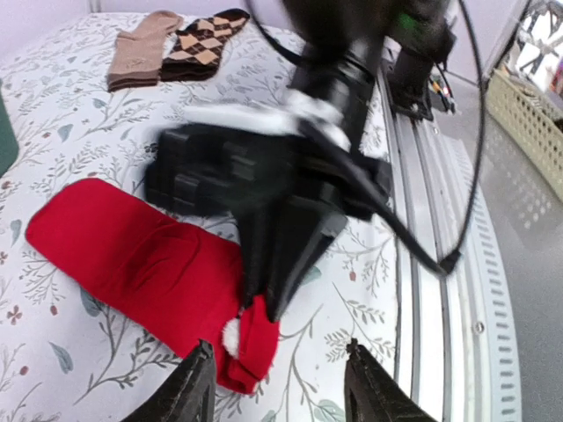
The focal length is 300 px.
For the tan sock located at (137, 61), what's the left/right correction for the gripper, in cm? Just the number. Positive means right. -20.6
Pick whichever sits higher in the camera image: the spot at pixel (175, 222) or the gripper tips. The spot at pixel (175, 222)
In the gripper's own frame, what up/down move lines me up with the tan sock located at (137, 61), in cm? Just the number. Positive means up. 12.0
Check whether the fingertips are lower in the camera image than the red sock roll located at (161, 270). Yes
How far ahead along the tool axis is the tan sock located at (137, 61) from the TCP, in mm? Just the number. 358
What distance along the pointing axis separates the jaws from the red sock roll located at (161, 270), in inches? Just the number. 3.4
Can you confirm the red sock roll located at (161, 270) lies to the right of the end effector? No
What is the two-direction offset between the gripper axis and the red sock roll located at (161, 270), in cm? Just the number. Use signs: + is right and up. [-7.8, -2.9]
